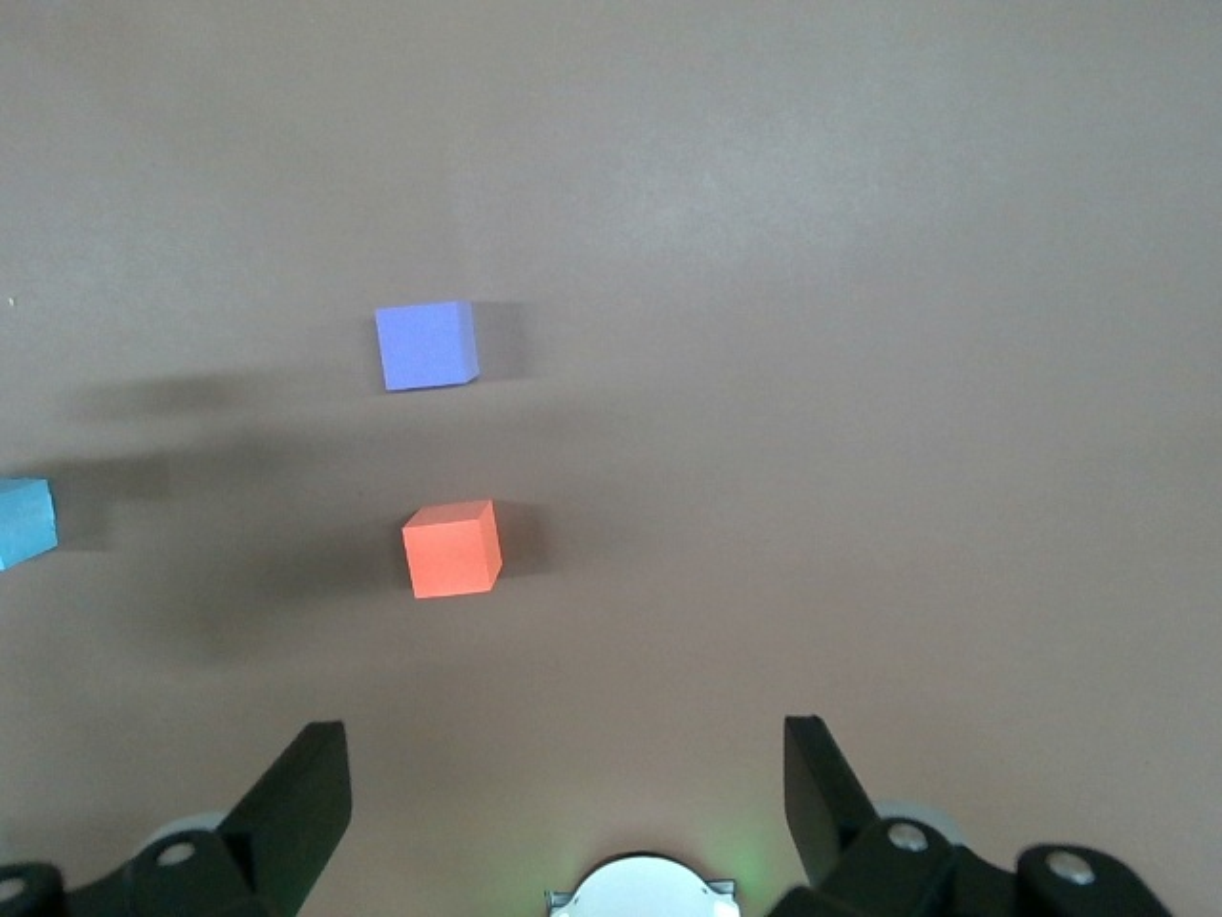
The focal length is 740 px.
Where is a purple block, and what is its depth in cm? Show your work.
Pixel: (422, 346)
Edges: (423, 303), (432, 389)
Apparent size = sqrt((432 - 423)^2 + (389 - 303)^2) = 86 px
Real size ≈ 6.2 cm
Depth = focal length * real size / apparent size = 740 * 6.2 / 86 = 53.3 cm
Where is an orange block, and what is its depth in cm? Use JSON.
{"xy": [453, 551], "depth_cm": 57.7}
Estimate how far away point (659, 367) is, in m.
0.601
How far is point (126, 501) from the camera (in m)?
0.633
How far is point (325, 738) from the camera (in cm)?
16.3
